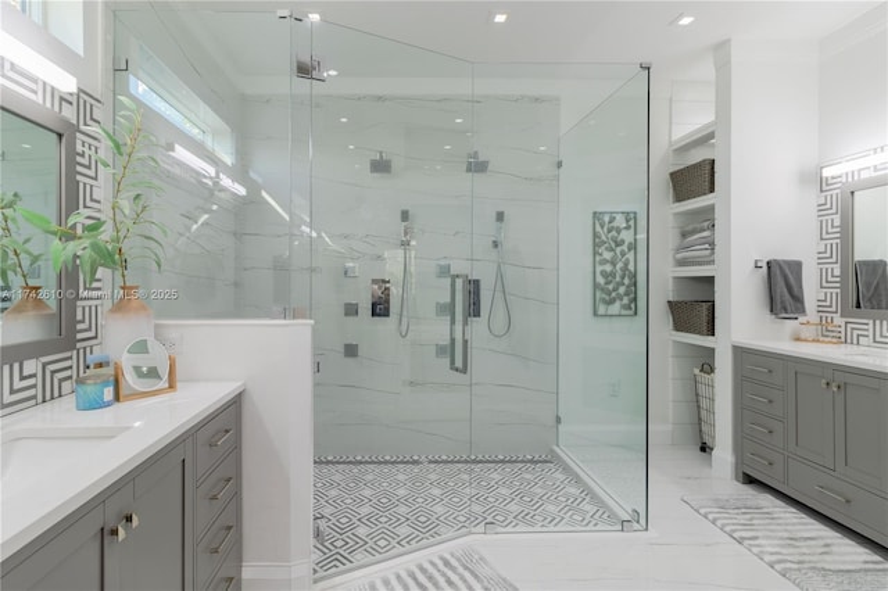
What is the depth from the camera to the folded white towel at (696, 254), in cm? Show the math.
Opposite edges: (675, 254), (714, 253)
Actual size parallel to the image plane ~ 28.0 cm
Size in pixels = sqrt((714 - 675)**2 + (254 - 253)**2) = 39 px
Focal length ~ 480 px
Depth = focal length * actual size / size in pixels = 480 * 28.0 / 39 = 344.6 cm
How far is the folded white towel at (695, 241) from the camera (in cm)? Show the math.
Opposite edges: (677, 245), (714, 239)
Actual size parallel to the image plane ~ 26.4 cm
Size in pixels = sqrt((714 - 677)**2 + (245 - 239)**2) = 37 px
Depth = focal length * actual size / size in pixels = 480 * 26.4 / 37 = 342.5 cm
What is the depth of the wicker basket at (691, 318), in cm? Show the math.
Opposite edges: (670, 317), (714, 317)
Actual size parallel to the image plane ~ 31.1 cm
Size in pixels = 714 - 670 = 44 px
Depth = focal length * actual size / size in pixels = 480 * 31.1 / 44 = 339.3 cm
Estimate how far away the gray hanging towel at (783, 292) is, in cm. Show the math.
Opposite edges: (783, 259), (788, 319)
Actual size parallel to the image plane ~ 37.6 cm
Size in pixels = sqrt((788 - 783)**2 + (319 - 259)**2) = 60 px
Depth = focal length * actual size / size in pixels = 480 * 37.6 / 60 = 300.8 cm
